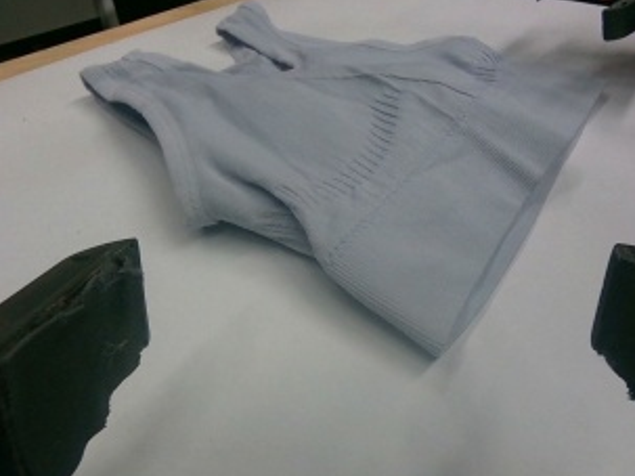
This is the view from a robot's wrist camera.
Between the surface at 118,183 and the surface at 535,334, the distance is 9 inches.
The surface at 535,334 appears at a camera distance of 7 inches.
The surface at 300,254 is at a depth of 9 inches.
Measured in 3D, the distance from the surface at 596,395 to the surface at 271,47 is 13 inches.
Between the surface at 596,395 and the surface at 74,74, the object deeper in the scene is the surface at 74,74.
From the camera's viewpoint, the closer of the surface at 436,298 and the surface at 271,47 is the surface at 436,298.
The surface at 118,183 lies at roughly 11 inches from the camera.
